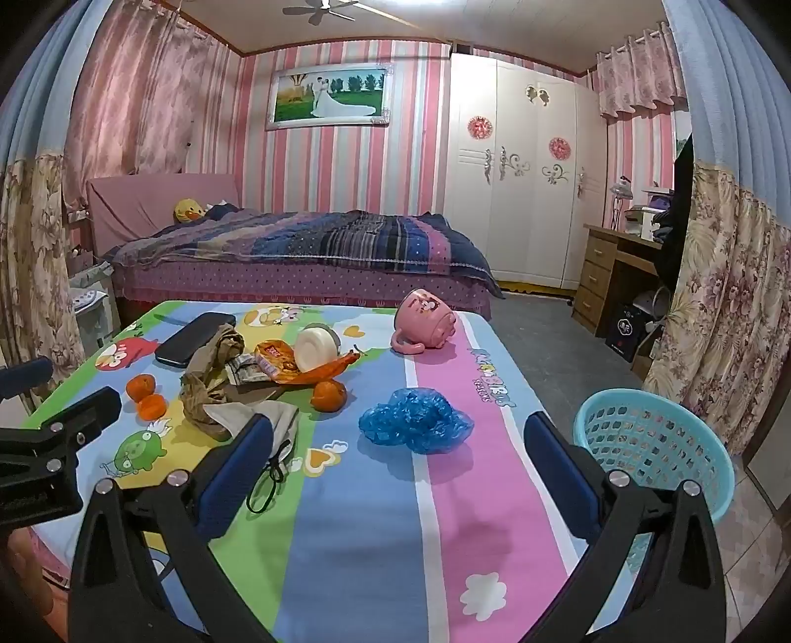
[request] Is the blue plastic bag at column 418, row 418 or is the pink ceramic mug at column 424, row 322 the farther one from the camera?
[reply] the pink ceramic mug
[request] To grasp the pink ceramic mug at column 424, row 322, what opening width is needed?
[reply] approximately 3.3 inches
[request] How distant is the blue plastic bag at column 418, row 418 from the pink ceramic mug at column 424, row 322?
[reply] approximately 7.7 inches
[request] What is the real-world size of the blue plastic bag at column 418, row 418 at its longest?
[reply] approximately 3.8 inches
